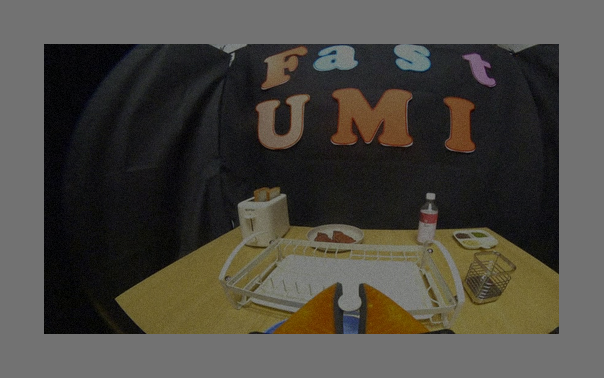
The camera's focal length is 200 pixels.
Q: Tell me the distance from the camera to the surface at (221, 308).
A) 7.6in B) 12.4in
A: B) 12.4in
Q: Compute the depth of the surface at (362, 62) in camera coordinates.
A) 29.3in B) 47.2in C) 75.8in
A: A) 29.3in
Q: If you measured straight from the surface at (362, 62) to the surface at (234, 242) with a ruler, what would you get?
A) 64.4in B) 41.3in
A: B) 41.3in
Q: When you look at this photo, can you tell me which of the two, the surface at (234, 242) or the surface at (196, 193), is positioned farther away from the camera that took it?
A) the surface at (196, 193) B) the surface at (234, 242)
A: A) the surface at (196, 193)
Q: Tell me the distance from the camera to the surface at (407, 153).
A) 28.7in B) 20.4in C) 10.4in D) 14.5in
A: A) 28.7in
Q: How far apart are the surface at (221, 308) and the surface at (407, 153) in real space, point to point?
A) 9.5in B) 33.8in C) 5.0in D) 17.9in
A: B) 33.8in
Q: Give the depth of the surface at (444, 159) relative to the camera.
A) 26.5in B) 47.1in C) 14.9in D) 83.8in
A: A) 26.5in
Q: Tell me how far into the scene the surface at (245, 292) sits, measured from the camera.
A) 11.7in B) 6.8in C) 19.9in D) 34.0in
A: A) 11.7in
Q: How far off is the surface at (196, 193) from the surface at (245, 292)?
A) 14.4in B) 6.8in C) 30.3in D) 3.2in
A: C) 30.3in
